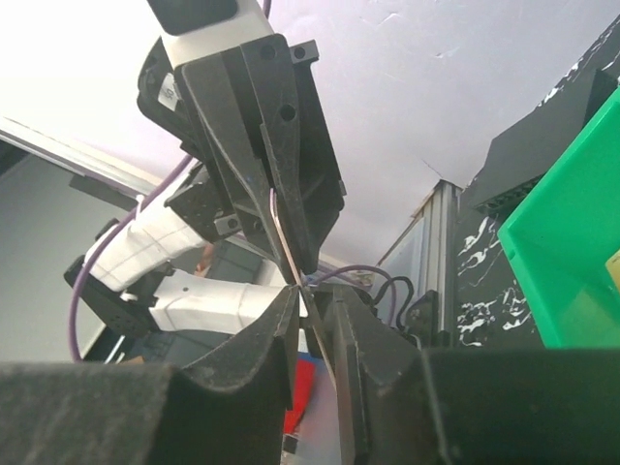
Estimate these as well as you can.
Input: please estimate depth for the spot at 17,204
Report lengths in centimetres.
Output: 278.0
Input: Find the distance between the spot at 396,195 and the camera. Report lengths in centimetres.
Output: 73.6
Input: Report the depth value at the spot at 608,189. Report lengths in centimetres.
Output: 26.4
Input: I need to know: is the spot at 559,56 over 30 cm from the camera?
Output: yes
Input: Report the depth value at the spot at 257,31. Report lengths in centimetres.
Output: 22.1
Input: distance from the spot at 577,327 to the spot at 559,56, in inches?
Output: 17.1
